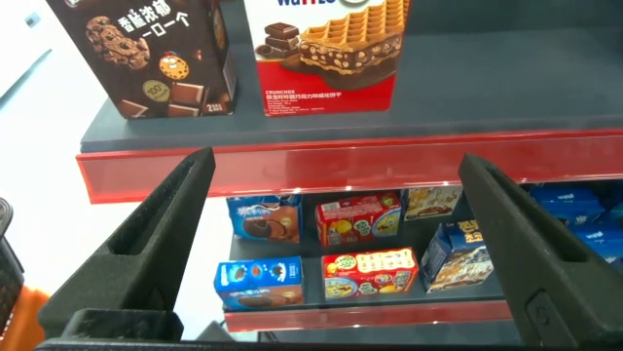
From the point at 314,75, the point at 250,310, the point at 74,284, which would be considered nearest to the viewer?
the point at 74,284

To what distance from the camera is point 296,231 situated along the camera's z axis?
557 mm

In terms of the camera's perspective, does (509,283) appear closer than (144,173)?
Yes

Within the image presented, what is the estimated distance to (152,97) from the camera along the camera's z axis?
0.209m

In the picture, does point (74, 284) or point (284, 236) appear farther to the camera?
point (284, 236)

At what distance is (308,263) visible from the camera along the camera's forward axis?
0.543 m

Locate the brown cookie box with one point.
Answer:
(145,48)

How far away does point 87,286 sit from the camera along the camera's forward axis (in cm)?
6.9

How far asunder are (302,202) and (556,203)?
1.324ft

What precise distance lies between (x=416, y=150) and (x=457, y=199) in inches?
15.70

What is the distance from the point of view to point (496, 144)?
206mm

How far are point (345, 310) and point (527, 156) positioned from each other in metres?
0.374

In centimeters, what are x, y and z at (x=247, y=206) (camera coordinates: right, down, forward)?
(-10.5, 4.5, 52.9)

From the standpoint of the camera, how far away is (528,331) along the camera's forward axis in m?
0.085

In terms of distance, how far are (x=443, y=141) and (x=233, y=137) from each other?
13.8 cm

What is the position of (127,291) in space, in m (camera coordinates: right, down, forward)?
(-0.040, 0.024, 0.068)

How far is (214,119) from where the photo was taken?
0.218m

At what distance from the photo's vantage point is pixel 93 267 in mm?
73
